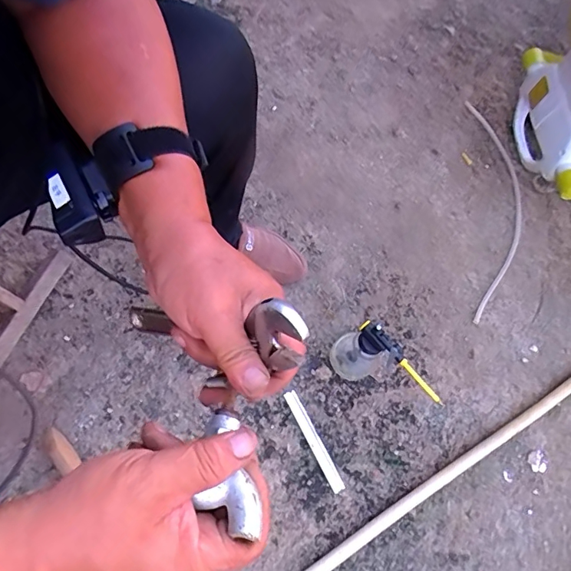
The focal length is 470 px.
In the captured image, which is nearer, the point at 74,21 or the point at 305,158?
the point at 74,21

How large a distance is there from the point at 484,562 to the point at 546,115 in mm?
1016

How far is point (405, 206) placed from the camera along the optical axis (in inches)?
41.43

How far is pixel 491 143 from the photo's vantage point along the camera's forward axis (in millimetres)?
1172

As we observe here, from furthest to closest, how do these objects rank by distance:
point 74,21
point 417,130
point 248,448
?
point 417,130, point 74,21, point 248,448

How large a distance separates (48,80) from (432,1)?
1.60 meters

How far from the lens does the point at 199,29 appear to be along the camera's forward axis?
18.40 inches

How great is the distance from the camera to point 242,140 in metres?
0.57

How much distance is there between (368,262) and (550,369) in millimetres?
394

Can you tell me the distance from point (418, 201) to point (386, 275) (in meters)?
0.22

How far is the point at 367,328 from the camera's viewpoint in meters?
0.74

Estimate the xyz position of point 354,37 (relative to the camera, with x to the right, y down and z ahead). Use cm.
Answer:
(19.7, -70.1, 132.8)

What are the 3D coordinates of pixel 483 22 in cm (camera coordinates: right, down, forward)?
(65.1, -86.2, 153.9)

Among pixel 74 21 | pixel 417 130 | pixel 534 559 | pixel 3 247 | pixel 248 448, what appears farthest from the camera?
pixel 417 130

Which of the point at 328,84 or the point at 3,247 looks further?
the point at 328,84

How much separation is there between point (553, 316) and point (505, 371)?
0.17 m

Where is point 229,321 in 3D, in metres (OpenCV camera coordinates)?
(-0.036, 0.023, 0.298)

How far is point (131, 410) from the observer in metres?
0.76

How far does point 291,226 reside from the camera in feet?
3.19

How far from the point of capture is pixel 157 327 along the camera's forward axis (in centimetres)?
40.1

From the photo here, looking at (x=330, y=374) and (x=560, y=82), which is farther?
(x=560, y=82)

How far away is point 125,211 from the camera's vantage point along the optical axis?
34.6 centimetres

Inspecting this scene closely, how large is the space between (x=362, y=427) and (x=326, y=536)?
0.18 metres
